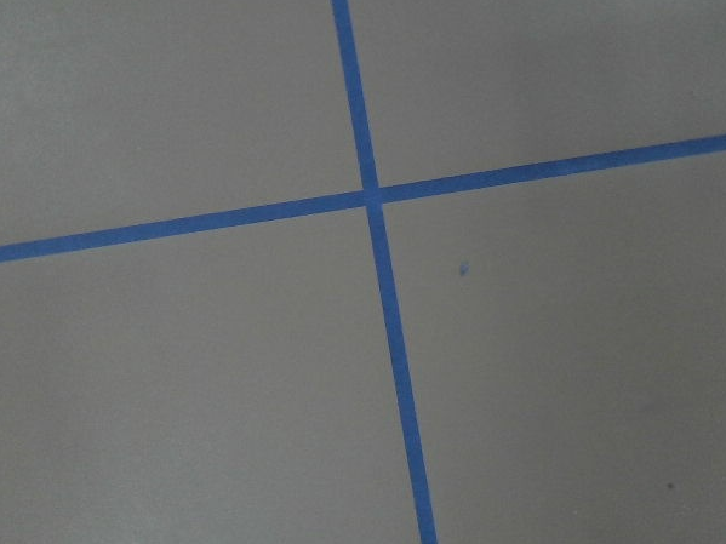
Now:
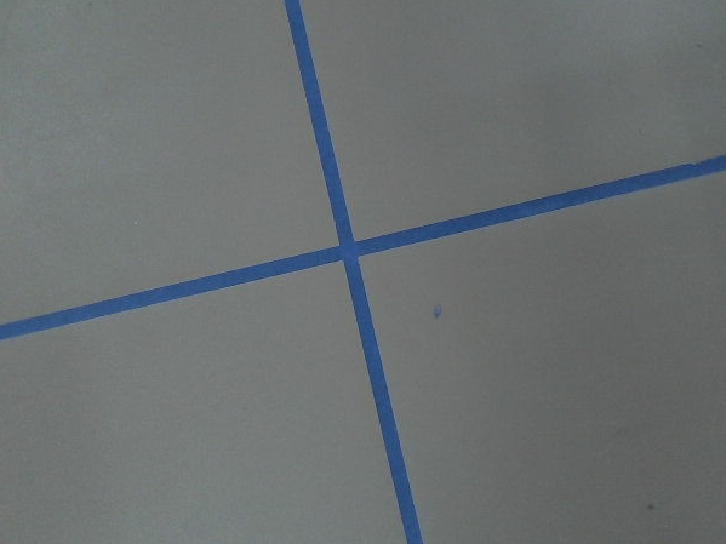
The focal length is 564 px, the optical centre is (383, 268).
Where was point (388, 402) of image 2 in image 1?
[403, 362]
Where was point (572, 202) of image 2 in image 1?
[615, 163]
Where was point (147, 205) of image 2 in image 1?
[152, 129]
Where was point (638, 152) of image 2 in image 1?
[688, 114]
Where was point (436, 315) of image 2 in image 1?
[462, 273]
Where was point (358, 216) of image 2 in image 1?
[385, 160]
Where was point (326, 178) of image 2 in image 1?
[353, 116]
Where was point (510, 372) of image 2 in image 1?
[536, 339]
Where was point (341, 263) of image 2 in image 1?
[362, 209]
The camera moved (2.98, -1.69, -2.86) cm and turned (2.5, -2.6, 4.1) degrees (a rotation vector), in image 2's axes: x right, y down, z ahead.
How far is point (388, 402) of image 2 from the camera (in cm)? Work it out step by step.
In image 1: (403, 362)
Lens distortion: small
Without the rotation = (403, 362) rotated by (-2.5, 2.6, -4.1) degrees = (437, 385)
Parallax in x = 437 − 388 = 49 px
Pixels from centre = 437 − 383 = 54 px
Depth = (focal length × move right − pixels from centre × move ahead) / parallax = (564 × 2.98 − 54 × (-2.86)) / 49 = (1680.72 − (-154.44)) / 49 = 1835.16 / 49 = 37.5 cm
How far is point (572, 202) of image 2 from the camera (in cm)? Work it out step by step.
In image 1: (615, 163)
Lens distortion: small
Without the rotation = (615, 163) rotated by (-2.5, 2.6, -4.1) degrees = (636, 169)
Parallax in x = 636 − 572 = 64 px
Pixels from centre = 636 − 383 = 253 px
Depth = (focal length × move right − pixels from centre × move ahead) / parallax = (564 × 2.98 − 253 × (-2.86)) / 64 = (1680.72 − (-723.58)) / 64 = 2404.3 / 64 = 37.6 cm
